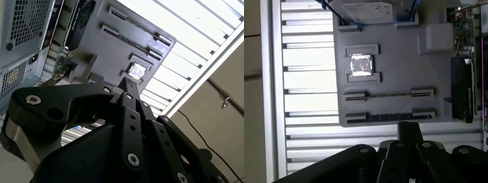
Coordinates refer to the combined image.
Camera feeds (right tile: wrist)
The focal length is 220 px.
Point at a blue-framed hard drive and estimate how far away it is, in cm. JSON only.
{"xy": [368, 3], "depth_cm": 24.6}
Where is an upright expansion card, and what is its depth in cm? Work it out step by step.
Position in the image: (463, 70)
Edge pixels: (462, 9), (468, 122)
Size in pixels = √((468 − 462)² + (122 − 9)²) = 113 px
Physical size ≈ 15.6 cm
Distance = focal length × physical size / size in pixels = 220 × 15.6 / 113 = 30.4 cm
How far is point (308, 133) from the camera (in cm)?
37.1
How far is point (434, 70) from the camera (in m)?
0.364
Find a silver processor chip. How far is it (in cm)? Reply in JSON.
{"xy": [360, 64], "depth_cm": 35.3}
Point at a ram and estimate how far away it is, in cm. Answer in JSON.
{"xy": [390, 116], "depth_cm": 36.4}
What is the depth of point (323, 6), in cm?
24.7
